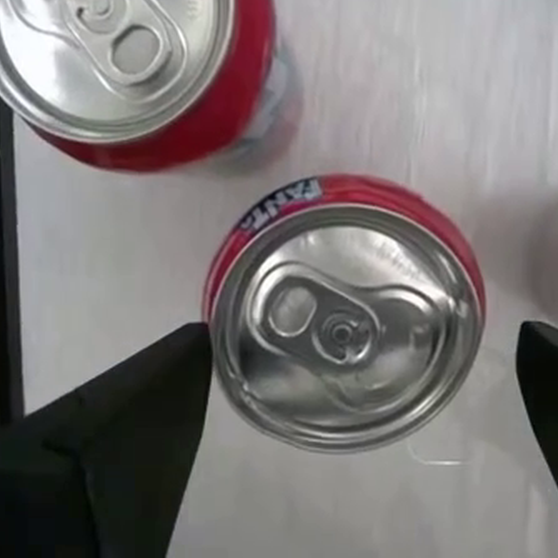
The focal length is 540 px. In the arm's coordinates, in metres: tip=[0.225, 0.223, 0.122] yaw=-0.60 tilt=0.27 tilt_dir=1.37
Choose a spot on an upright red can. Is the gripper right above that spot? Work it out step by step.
Upright red can: pixel (342, 328)
Spot straight below the gripper: (369, 351)
Offset right in the image ≈ -0.006 m
Offset up in the image ≈ 0.005 m
Image right, in the arm's axes = (cos(yaw), sin(yaw)) = (cos(-0.60), sin(-0.60)) = (0.825, -0.565)
Image up, in the arm's axes = (-sin(yaw), cos(yaw)) = (0.565, 0.825)
Move = offset right · image right + offset up · image up = -0.006 · (0.825, -0.565) + 0.005 · (0.565, 0.825) = (-0.002, 0.008) m
New position = tip + move = (0.225, 0.223) + (-0.002, 0.008) = (0.223, 0.231) m
Length of the move = √((-0.002)² + 0.008²) = 0.008 m
Lined up (within 0.02 m)? 0.008 < 0.02, so yes
